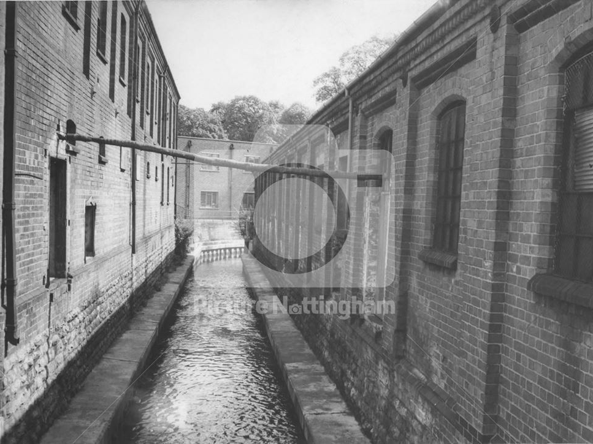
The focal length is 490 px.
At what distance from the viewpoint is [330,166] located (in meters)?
9.67

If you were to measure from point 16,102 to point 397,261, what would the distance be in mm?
4428

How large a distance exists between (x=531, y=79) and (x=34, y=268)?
5.32 m

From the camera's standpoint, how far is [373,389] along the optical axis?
6333 millimetres

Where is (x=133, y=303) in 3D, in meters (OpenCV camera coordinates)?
(-3.94, 1.97, 11.76)

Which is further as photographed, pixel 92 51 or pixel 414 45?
pixel 92 51

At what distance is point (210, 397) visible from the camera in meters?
8.54

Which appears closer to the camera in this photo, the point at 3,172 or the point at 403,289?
the point at 3,172

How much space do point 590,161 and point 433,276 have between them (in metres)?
2.13

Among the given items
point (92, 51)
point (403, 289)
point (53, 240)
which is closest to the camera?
point (403, 289)

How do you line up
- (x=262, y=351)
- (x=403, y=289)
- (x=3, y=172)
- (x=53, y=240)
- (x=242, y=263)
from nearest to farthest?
(x=3, y=172) → (x=403, y=289) → (x=53, y=240) → (x=262, y=351) → (x=242, y=263)

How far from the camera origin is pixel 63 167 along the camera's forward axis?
6.74 metres

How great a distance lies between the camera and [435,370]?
4.83m

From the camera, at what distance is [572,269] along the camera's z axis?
3.25 metres

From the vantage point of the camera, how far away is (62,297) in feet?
21.3

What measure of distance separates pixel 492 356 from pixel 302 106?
41.0m

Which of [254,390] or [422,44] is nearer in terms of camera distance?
[422,44]

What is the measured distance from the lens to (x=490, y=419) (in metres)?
3.78

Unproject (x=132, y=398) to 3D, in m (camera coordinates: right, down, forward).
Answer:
(-2.69, 2.91, 8.00)

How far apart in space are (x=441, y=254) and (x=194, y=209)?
34470 millimetres

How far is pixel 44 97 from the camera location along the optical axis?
5.76 meters

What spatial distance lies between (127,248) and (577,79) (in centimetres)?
998

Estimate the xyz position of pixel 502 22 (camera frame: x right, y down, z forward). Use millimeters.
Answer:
(1616, -1563, 3829)
